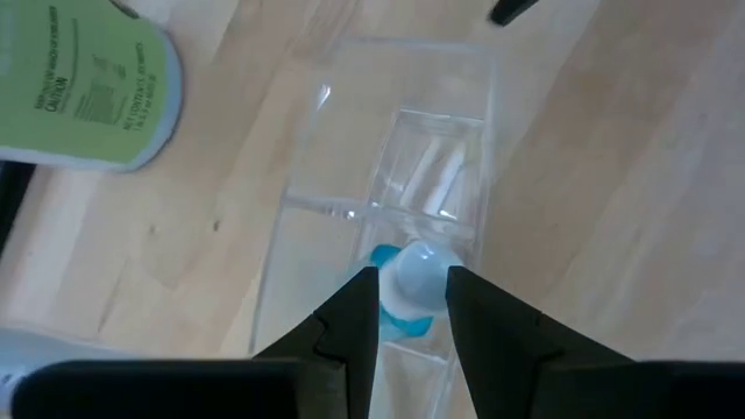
> how far sideways is the green container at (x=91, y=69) from the tool tip
(Unit: cm)
Left 14.8cm.
> how far is the green container in front of gripper along the direction its pointing
(Unit: cm)
9.7cm.
